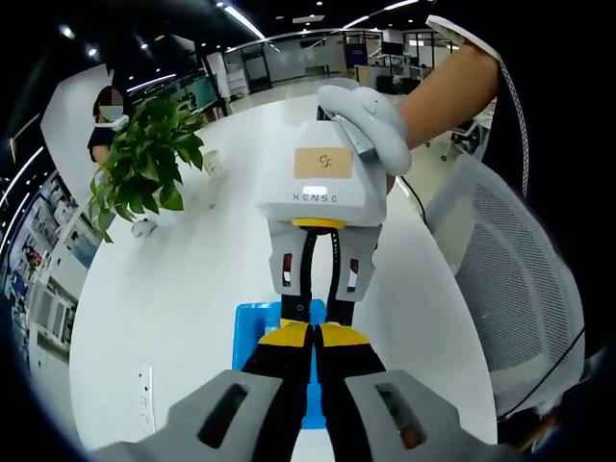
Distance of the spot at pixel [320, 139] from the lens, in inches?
The depth is 3.6 in.
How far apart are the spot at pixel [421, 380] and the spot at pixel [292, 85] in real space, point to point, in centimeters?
652.2 cm
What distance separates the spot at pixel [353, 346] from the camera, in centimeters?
About 7.9 cm.
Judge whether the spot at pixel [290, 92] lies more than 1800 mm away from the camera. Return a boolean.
True
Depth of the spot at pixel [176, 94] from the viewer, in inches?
It's about 153.3 in away.
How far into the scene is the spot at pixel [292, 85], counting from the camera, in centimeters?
Somewhere near 481.8 cm.
